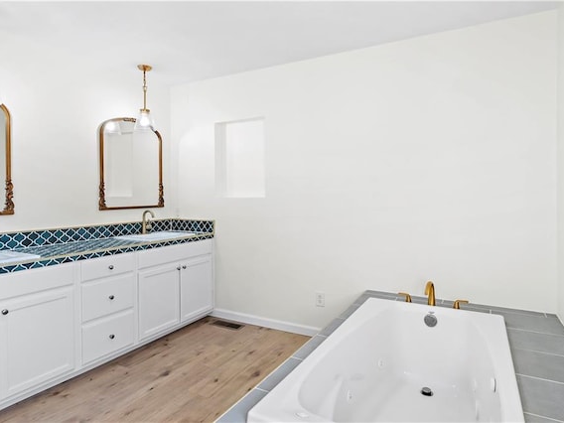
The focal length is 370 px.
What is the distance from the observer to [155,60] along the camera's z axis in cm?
307

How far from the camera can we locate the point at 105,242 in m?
2.90

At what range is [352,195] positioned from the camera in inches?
117

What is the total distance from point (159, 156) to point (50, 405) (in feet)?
7.70

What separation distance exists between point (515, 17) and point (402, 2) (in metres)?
0.80

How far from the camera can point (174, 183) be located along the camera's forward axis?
12.8 ft

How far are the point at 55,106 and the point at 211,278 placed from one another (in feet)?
6.48

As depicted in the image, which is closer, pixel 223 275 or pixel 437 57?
pixel 437 57

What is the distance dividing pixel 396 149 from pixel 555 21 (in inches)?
46.2

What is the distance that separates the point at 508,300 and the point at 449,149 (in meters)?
1.08

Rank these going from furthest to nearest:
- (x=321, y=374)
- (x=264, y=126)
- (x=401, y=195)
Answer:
(x=264, y=126) → (x=401, y=195) → (x=321, y=374)

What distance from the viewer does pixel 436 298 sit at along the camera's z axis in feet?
8.79

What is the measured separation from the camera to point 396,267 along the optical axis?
111 inches

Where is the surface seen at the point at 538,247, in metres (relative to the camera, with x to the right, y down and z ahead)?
(1.62, 0.23, 2.42)

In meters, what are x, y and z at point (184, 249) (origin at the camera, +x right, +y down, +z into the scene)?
(-0.86, 0.34, 3.25)

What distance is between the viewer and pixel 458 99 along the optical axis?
8.52 feet

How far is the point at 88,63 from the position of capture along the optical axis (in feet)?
9.92

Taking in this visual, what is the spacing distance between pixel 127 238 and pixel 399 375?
236 cm

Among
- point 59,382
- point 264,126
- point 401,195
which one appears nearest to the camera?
point 59,382

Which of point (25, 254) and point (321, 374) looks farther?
point (25, 254)

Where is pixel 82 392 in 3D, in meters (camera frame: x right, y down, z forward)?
(-1.21, 1.10, 2.23)

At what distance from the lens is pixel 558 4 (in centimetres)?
226

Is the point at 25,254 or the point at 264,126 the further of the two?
the point at 264,126
